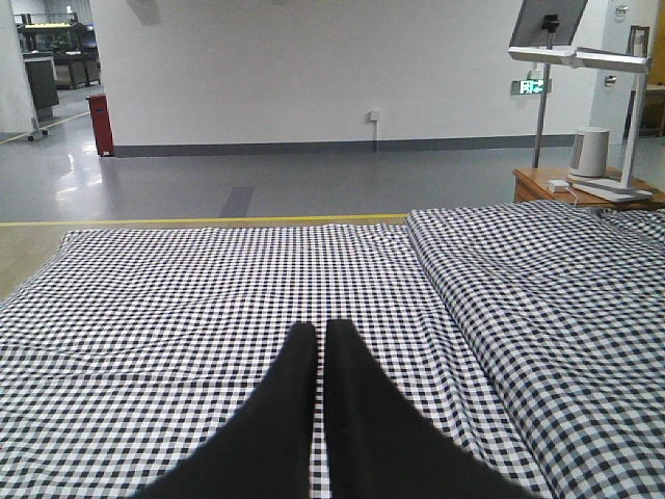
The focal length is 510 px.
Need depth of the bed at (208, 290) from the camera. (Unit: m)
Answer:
about 1.1 m
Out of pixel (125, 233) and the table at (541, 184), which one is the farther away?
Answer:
the table at (541, 184)
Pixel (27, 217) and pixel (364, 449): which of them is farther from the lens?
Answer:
pixel (27, 217)
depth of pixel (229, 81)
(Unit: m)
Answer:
about 4.4 m
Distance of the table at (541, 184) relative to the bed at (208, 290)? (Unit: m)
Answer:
about 1.3 m
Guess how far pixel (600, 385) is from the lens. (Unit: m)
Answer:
about 0.7 m
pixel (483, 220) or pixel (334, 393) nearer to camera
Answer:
pixel (334, 393)
